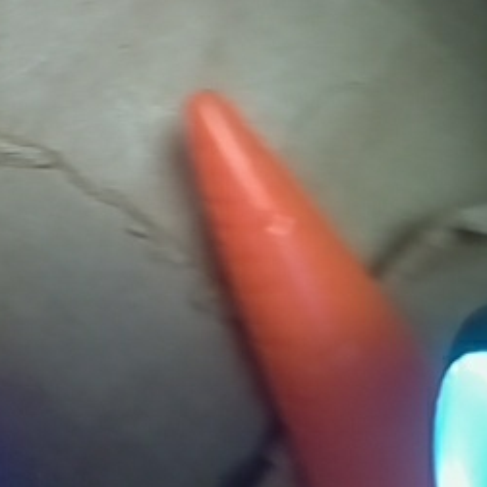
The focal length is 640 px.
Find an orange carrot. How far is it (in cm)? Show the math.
Location: (346, 375)
Edge pixels: (263, 374), (398, 321)
Size in pixels = √((398 - 263)² + (374 - 321)²) = 145 px
Actual size ≈ 2.3 cm
Depth = focal length × actual size / size in pixels = 640 × 2.3 / 145 = 10.2 cm
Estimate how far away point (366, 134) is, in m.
0.124
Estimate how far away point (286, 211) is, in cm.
9.6
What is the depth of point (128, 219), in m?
0.118
